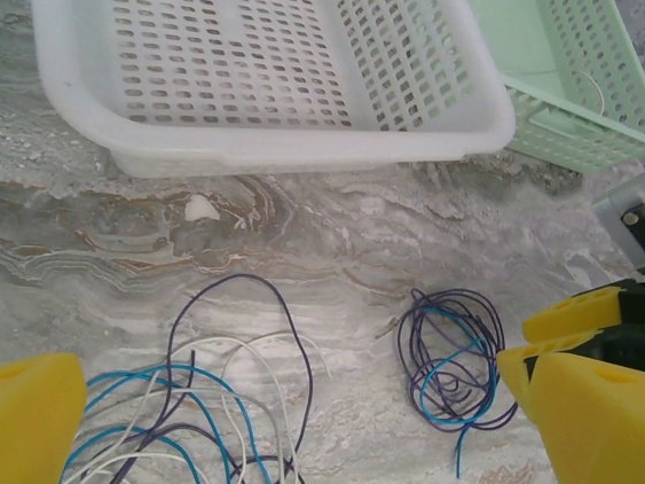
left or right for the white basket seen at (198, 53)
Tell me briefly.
Left for the white basket.
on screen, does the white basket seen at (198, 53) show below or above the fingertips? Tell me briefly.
In the 2D image, the white basket seen at (198, 53) is above the fingertips.
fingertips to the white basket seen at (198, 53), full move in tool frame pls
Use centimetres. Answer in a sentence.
The gripper should go 7.6 cm left, 3.4 cm up and 26.6 cm forward.
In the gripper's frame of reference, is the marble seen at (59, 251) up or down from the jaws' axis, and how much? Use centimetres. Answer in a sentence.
In the gripper frame, the vertical correction needed to align with the marble seen at (59, 251) is 5.0 cm down.
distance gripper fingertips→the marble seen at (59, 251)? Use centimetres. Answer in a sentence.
Distance is 19.3 cm.
